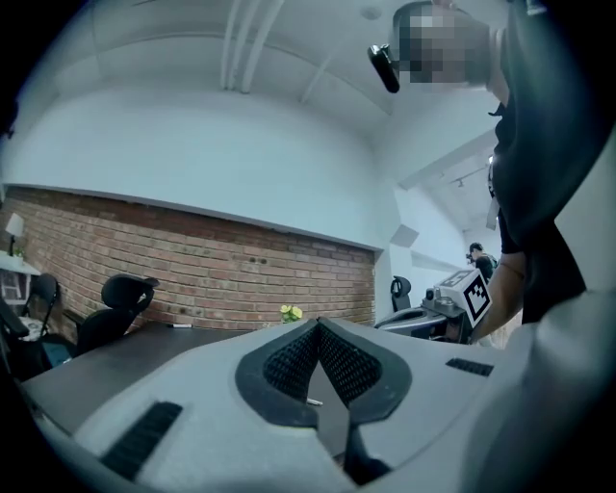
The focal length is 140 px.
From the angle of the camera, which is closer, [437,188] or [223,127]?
[223,127]

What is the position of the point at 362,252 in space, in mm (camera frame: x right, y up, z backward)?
(486, -64, -1314)

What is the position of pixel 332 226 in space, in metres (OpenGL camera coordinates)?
(0.162, 0.141, -1.048)

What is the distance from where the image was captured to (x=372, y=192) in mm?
1405

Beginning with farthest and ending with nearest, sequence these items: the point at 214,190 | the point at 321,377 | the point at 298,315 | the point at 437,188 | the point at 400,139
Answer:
the point at 437,188 > the point at 400,139 > the point at 214,190 > the point at 298,315 > the point at 321,377

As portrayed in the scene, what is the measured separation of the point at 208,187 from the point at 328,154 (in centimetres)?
106.0

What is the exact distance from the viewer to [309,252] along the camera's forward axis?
106.0 centimetres

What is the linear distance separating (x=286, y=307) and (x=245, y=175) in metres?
0.812

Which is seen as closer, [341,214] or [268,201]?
[268,201]

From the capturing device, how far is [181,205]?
2.052 ft

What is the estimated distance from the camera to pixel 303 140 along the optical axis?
1.128 meters

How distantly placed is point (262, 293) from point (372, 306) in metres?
1.005

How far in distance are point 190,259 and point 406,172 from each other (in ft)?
6.350

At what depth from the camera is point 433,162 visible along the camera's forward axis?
0.972 meters

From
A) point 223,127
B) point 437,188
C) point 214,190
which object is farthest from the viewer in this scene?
point 437,188

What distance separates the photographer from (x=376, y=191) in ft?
4.673

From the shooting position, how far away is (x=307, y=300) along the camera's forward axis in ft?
3.185

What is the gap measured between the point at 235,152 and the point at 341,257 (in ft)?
3.654

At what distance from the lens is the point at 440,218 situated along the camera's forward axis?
238.0cm

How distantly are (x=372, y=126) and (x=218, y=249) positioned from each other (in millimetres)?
2274

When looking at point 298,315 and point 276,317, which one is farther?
point 276,317

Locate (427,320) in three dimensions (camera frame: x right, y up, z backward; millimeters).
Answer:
(170, -107, -163)

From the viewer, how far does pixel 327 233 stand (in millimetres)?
1014
